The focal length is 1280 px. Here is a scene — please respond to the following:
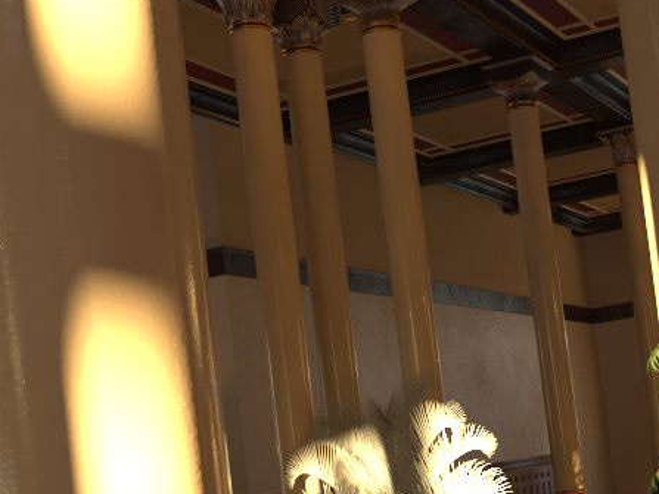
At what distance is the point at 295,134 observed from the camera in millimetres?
12173

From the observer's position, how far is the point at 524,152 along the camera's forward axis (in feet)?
48.2

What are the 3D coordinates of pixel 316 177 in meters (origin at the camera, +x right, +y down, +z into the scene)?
(-0.11, -0.62, 12.02)

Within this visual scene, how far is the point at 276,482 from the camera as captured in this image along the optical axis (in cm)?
1584

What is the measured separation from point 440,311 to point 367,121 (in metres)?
4.83

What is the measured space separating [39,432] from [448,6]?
1191 centimetres

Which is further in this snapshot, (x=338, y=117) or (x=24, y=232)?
(x=338, y=117)

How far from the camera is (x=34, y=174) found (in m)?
1.54

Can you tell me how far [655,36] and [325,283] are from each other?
735 centimetres

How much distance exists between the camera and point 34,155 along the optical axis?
155cm

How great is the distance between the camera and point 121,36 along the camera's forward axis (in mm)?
1617

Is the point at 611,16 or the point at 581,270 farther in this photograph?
the point at 581,270

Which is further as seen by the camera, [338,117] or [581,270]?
[581,270]

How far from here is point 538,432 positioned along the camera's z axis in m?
23.5

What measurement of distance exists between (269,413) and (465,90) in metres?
4.60

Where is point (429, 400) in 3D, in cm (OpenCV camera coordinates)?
(88, 134, 1124)

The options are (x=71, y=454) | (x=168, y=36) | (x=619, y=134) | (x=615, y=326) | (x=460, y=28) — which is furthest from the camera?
(x=615, y=326)

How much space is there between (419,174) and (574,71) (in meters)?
5.12

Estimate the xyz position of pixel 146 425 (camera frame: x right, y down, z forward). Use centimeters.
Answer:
(-20, 21, 153)

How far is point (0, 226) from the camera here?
153cm

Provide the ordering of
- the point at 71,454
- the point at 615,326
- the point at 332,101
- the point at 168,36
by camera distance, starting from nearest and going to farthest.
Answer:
the point at 71,454
the point at 168,36
the point at 332,101
the point at 615,326

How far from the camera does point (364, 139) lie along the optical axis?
61.3 ft

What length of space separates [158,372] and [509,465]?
21.0 m
